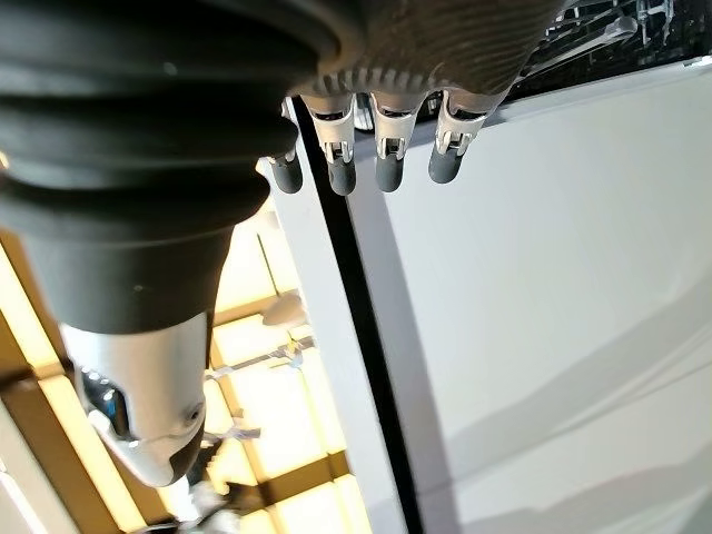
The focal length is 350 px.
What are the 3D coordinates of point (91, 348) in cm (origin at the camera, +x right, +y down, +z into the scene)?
(-4.8, 1.3, 6.8)

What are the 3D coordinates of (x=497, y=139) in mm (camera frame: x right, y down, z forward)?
(165, -151, 368)

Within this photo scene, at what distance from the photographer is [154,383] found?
0.251 feet

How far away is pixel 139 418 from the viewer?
0.080 m

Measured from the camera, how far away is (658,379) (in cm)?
46.2

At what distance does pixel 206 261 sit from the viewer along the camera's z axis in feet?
0.219

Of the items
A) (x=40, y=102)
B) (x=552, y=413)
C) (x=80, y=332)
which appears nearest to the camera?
(x=40, y=102)

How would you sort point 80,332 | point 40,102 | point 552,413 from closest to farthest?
point 40,102, point 80,332, point 552,413

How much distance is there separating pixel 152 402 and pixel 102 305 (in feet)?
0.094

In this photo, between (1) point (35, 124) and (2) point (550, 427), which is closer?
(1) point (35, 124)

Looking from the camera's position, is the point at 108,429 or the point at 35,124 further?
the point at 108,429

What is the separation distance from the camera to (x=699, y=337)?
0.465 m

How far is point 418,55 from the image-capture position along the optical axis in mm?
68

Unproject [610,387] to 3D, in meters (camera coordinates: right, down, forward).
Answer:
(0.346, 0.133, 0.450)

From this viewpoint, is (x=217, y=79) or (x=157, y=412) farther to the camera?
(x=157, y=412)

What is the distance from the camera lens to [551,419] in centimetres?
44.2

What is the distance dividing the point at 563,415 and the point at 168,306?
0.518m

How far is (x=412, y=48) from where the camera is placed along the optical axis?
0.066m

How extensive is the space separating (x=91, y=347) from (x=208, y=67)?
56 millimetres

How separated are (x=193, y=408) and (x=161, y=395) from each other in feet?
0.036

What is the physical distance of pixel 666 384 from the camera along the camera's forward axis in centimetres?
46.7

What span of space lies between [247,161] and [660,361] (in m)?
0.602
